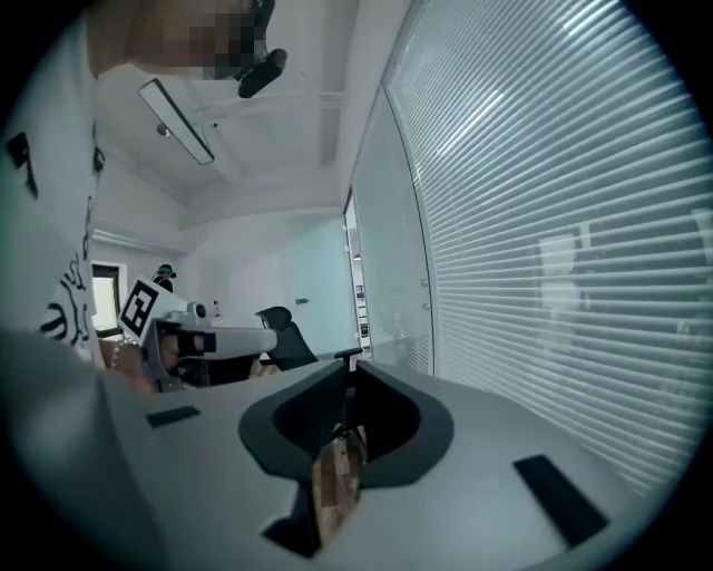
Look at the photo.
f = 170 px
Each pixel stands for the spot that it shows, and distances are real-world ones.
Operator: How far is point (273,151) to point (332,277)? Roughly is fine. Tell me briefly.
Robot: Straight-line distance, point (273,151) to point (332,277): 8 feet.
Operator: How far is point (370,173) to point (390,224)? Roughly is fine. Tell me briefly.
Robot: Straight-line distance, point (370,173) to point (390,224): 2 feet.
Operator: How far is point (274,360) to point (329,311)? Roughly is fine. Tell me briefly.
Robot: Straight-line distance, point (274,360) to point (329,311): 6 feet.
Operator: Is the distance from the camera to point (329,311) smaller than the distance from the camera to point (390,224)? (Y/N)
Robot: N
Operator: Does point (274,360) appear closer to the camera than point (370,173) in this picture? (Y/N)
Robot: Y
